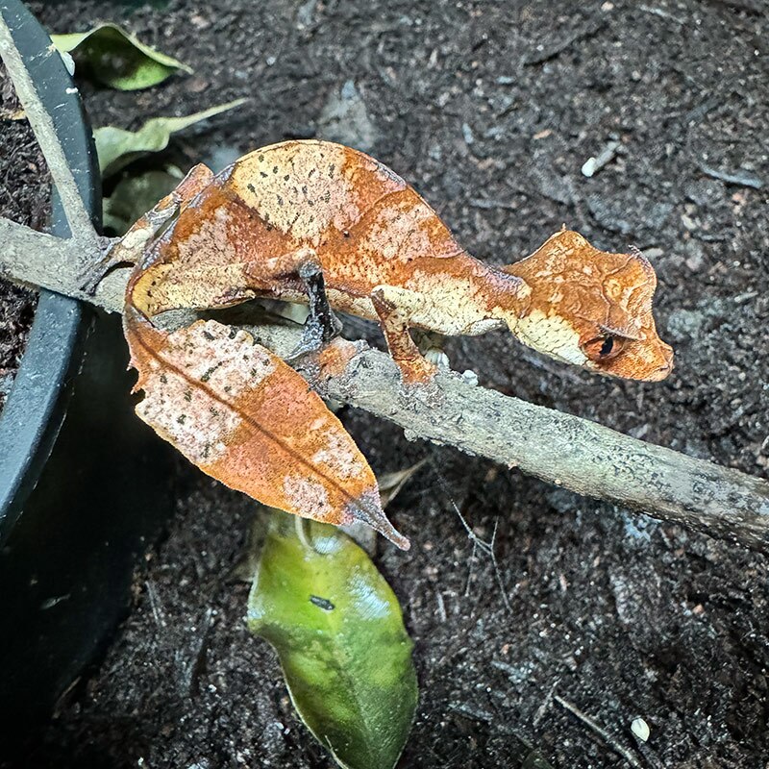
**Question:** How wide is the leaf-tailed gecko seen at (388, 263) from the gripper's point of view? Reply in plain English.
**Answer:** Side to side, the width of the leaf-tailed gecko seen at (388, 263) is about 19 mm.

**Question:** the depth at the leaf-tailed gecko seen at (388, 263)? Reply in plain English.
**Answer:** Seen from the camera, the leaf-tailed gecko seen at (388, 263) lies at a depth of 125 mm.

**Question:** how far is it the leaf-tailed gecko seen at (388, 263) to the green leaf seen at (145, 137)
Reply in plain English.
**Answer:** The vector from the leaf-tailed gecko seen at (388, 263) to the green leaf seen at (145, 137) has a length of 52 mm.

